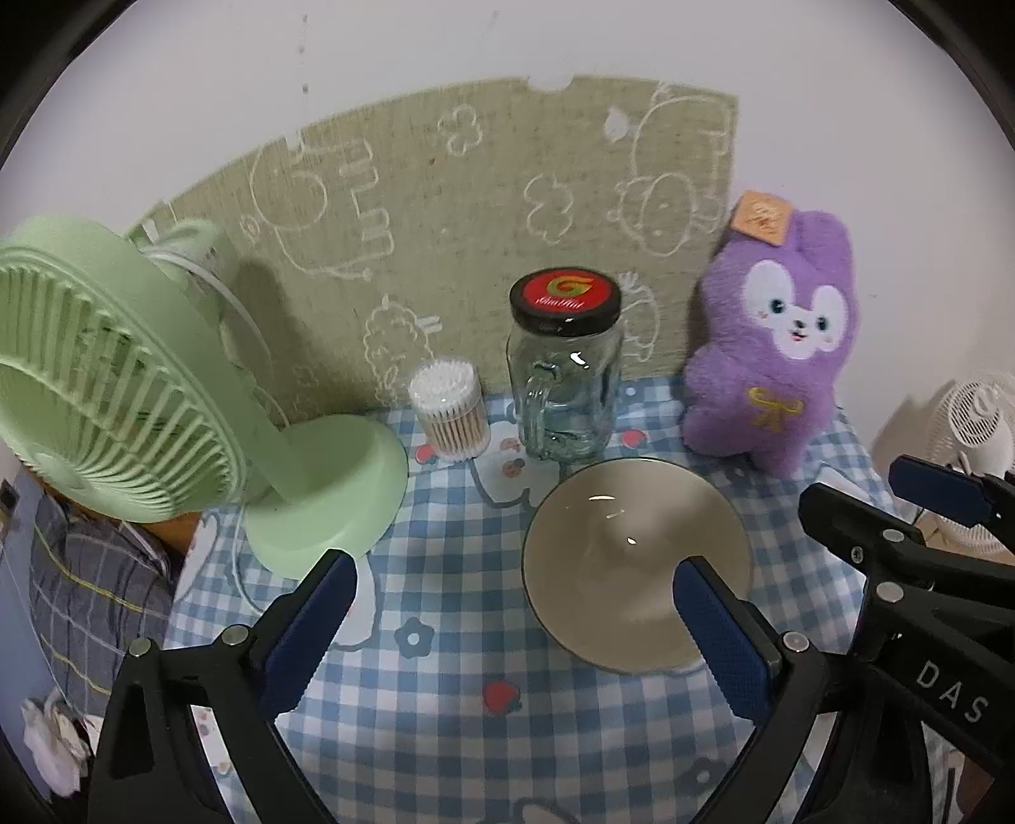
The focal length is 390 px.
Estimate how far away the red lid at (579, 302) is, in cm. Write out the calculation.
Actual span ≈ 6.6 cm
Endpoints: (510, 302), (620, 302)
Span in pixels = 620 - 510 = 110 px
Distance from the camera = focal length * actual span / span in pixels = 390 * 6.6 / 110 = 23.4 cm
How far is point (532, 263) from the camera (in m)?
0.277
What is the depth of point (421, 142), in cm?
20.0
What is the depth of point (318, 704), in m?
0.202
